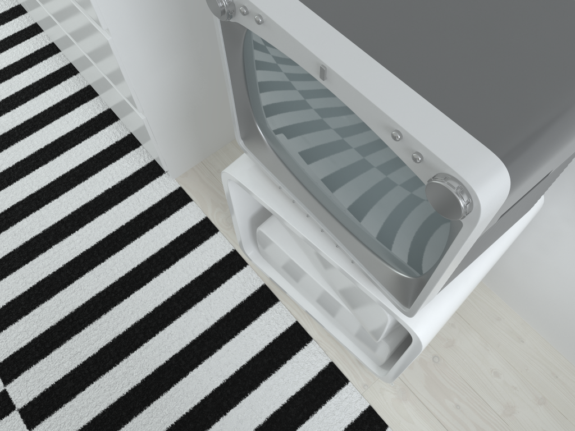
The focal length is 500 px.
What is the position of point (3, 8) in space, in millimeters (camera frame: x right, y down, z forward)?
(-1024, -748, 1796)

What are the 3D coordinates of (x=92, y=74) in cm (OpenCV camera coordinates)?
(-54, -39, 139)

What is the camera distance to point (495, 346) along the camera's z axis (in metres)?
1.19

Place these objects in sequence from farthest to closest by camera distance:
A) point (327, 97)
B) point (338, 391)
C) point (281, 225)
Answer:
point (338, 391), point (281, 225), point (327, 97)

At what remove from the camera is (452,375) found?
3.81 feet

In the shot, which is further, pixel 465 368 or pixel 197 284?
pixel 197 284

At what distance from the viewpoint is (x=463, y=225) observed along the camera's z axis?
1.52 ft

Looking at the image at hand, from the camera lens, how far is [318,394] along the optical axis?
1149mm

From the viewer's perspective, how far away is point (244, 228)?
3.66ft

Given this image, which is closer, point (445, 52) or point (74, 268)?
point (445, 52)

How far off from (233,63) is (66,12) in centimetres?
66

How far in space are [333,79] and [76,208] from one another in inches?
43.7

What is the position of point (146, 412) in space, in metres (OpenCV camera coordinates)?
(-0.32, 0.45, 1.14)

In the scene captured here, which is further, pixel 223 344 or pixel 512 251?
pixel 223 344

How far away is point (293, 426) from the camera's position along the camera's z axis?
112cm

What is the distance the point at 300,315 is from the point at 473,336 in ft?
1.38

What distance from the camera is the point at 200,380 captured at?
117cm

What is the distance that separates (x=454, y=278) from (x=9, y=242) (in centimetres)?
118

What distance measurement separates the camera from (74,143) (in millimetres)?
1502

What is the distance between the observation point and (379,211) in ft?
2.02

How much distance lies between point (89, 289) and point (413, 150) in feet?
3.50

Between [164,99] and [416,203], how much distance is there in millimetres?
817

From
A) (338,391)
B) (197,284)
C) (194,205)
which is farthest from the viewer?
(194,205)
